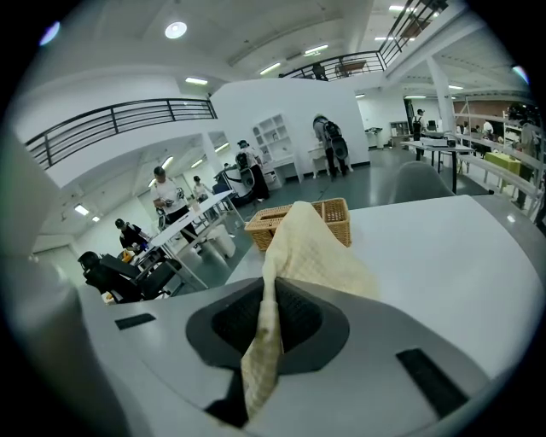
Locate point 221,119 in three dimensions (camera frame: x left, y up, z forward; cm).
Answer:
(167.4, 312.1, 343.4)

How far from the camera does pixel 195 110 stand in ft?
9.801

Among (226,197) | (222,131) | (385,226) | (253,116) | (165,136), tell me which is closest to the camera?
(385,226)

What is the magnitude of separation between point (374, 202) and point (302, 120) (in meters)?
2.660

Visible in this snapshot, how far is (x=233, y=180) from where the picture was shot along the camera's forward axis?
3.144m

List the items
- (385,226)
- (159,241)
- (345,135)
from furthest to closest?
1. (345,135)
2. (159,241)
3. (385,226)

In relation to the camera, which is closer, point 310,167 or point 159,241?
point 159,241

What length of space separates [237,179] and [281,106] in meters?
2.270

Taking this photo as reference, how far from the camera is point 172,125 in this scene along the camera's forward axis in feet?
7.485

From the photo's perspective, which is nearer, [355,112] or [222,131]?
[355,112]

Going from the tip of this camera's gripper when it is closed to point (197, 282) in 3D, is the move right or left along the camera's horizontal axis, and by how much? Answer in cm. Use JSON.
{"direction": "left", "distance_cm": 98.2}

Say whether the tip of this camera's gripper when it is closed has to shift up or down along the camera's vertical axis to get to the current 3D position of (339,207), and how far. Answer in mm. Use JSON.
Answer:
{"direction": "up", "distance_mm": 76}

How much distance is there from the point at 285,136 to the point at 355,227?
346.8 cm

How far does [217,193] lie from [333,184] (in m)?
2.691

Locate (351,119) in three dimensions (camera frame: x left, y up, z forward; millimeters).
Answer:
(-1936, 2360, 2420)

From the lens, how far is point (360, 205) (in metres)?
1.659

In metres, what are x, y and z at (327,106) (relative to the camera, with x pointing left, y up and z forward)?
(-1.330, 2.677, 2.455)

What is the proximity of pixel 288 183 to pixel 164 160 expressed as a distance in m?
4.176

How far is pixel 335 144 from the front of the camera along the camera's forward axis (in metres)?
2.274

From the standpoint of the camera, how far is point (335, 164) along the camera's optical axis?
2.930 meters

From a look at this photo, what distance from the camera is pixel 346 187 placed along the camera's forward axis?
7.338ft

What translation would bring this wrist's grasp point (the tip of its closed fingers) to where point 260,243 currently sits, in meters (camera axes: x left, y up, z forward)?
(0.035, -0.043, 0.317)

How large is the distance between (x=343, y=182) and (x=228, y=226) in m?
2.597

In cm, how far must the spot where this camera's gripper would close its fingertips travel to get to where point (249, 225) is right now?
32.3

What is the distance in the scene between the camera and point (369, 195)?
5.742ft

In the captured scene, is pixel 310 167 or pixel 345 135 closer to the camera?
pixel 345 135

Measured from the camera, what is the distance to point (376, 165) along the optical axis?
2.649 metres
